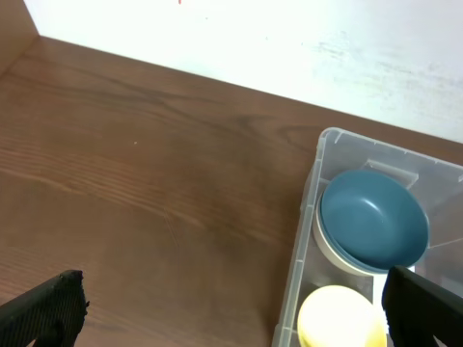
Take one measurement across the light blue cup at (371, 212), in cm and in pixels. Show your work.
Real span ≈ 15.7 cm
Edge pixels: (371, 172), (371, 274)
Apparent span = 274 - 172 = 102 px
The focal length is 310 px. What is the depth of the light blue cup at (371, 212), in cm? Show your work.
Distance = focal length · real span / apparent span = 310 · 15.7 / 102 = 47.7 cm
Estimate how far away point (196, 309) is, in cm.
47.2
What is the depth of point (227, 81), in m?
0.722
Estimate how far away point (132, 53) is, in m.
0.717
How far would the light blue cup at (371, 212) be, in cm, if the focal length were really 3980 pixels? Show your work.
Distance = focal length · real span / apparent span = 3980 · 15.7 / 102 = 612.6 cm
